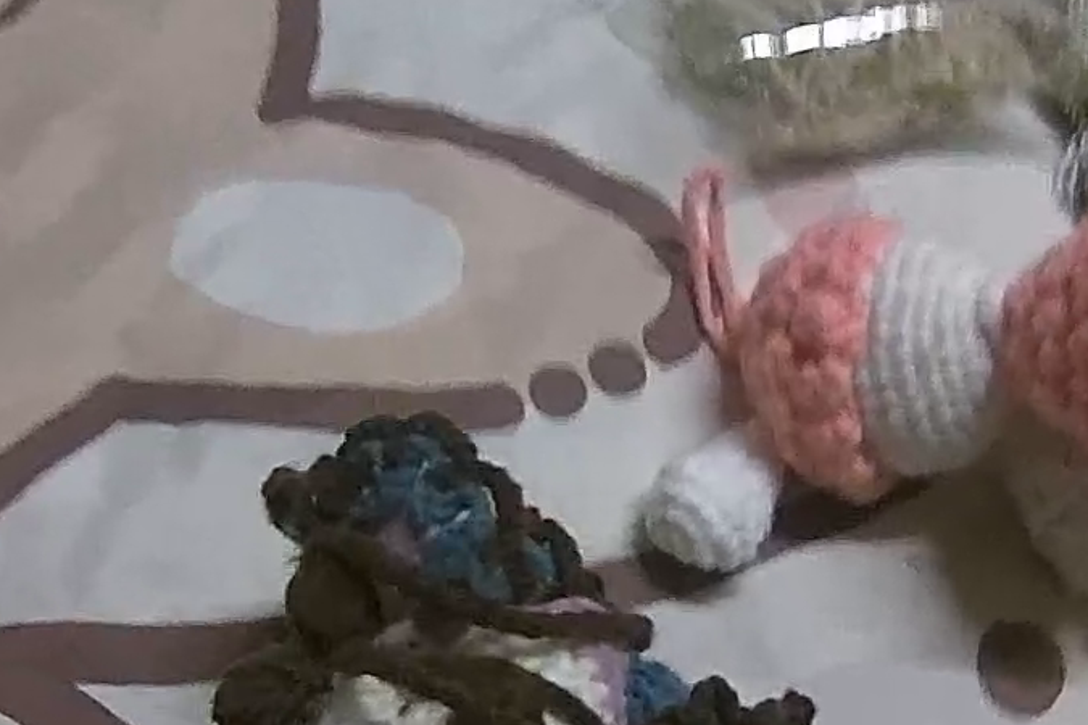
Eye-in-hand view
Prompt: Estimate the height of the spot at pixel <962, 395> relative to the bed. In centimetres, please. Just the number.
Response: 3.6

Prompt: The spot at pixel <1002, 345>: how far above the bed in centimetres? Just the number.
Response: 4.6

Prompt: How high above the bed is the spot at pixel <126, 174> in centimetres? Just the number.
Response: 0.0

